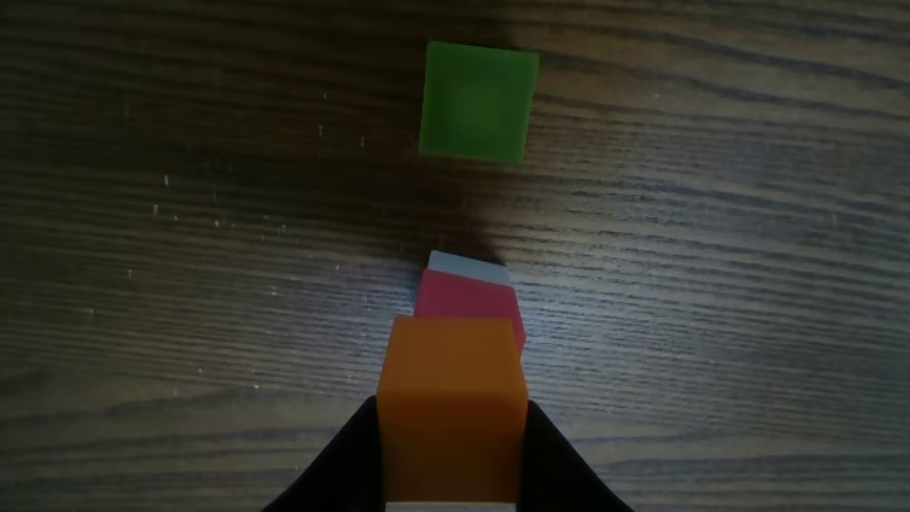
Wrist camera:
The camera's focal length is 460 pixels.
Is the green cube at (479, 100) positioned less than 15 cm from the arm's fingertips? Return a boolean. true
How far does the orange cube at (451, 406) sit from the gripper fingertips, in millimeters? 18 mm
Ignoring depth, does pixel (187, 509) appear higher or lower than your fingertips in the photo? lower
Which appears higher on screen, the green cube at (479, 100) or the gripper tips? the green cube at (479, 100)
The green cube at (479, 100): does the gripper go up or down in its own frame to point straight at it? up
